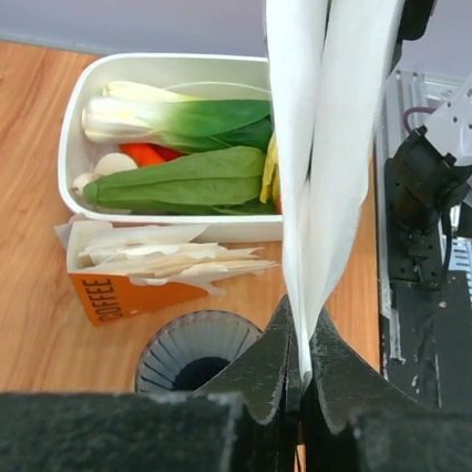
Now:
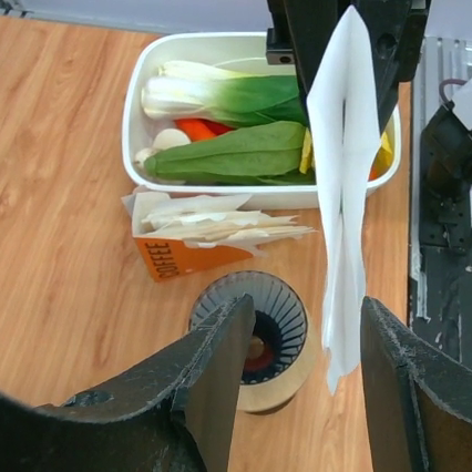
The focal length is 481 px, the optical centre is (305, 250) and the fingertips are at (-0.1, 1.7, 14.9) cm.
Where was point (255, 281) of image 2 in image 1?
[216, 323]
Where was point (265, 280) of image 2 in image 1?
[228, 321]
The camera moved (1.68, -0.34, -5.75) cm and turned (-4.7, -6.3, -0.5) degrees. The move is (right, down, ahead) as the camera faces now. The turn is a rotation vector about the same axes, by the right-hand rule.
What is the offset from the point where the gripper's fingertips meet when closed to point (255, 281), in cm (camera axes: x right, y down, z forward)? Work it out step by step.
In image 1: (216, 323)
Lens distortion: small
With the camera's turn undone = (216, 323) rotated by (4.7, 6.3, 0.5) degrees = (270, 282)
Shift in x = 270 - 255 = 15 px
Pixels from centre = 270 - 305 = -35 px
Depth = (focal length · move right - pixels from centre · move ahead) / shift = (481 · 1.68 - (-35) · (-5.75)) / 15 = (808.08 - 201.25) / 15 = 606.83 / 15 = 40.5 cm
Right of the camera = (x - centre x) · depth / focal length = (255 - 305) · 40.5 / 481 = -4.2 cm
Down from the camera = (y - centre y) · depth / focal length = (281 - 250) · 40.5 / 481 = 2.6 cm
From the fingertips = (right, down, depth) - fingertips = (-4.2, 2.6, 40.5) - (-0.1, 1.7, 14.9) = (-4.1, 0.9, 25.6) cm
If I closed now, would that point be between the fingertips? no
